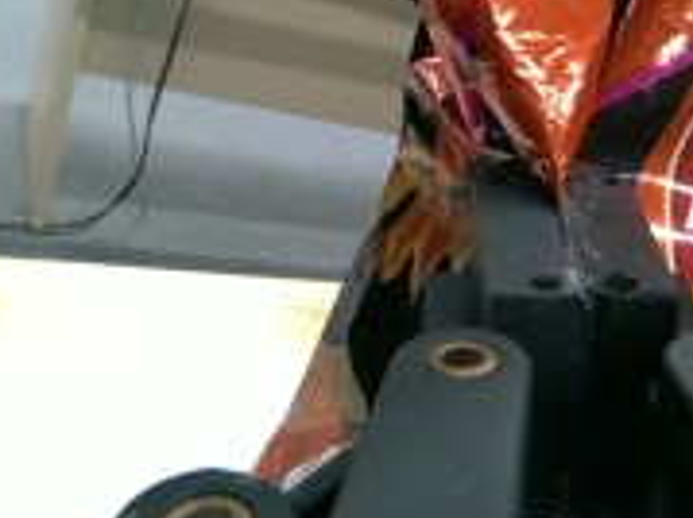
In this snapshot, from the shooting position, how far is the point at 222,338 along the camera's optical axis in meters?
0.470

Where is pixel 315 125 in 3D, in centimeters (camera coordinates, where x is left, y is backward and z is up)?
(8.5, -256.0, 40.5)

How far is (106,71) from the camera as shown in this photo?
1.511m

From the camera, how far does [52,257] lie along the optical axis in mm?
1627

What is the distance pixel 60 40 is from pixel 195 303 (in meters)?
1.235

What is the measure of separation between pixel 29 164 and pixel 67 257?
0.919 ft

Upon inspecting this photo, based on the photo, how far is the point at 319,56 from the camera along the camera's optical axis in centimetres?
162.6

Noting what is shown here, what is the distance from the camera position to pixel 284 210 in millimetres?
2077

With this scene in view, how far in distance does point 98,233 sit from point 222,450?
1.433m

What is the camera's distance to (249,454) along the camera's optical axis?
39.3 centimetres

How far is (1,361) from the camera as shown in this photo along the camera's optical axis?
0.396 m

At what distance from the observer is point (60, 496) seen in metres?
0.347

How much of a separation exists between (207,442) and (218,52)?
126.1 cm

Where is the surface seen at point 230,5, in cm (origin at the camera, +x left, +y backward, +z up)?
(20.1, -150.9, 45.1)

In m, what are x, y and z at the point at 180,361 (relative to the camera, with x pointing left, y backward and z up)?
(0.080, -0.431, -0.050)

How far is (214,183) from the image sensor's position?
81.54 inches

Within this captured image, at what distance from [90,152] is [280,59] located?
61.1 cm
